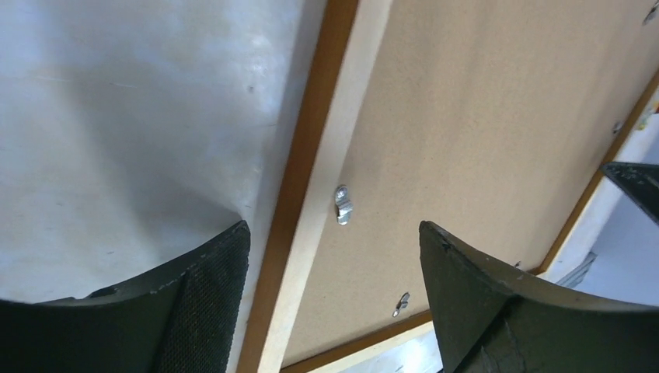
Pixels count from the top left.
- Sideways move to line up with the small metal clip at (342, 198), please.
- right by 0.4 cm
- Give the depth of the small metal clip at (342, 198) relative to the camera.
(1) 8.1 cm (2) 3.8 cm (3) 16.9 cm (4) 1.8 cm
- (3)
